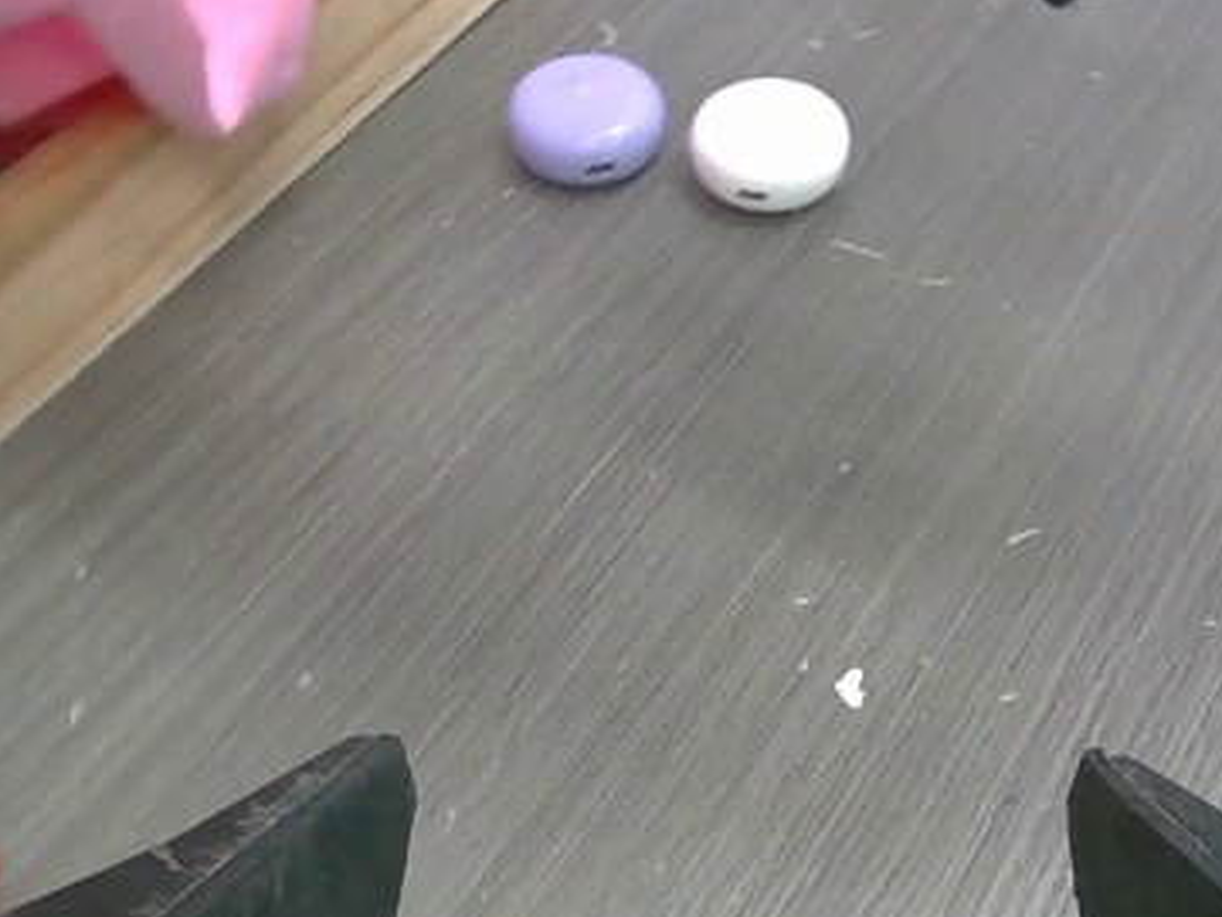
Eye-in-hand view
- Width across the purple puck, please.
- Approximately 4.7 centimetres
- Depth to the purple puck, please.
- Approximately 40.6 centimetres
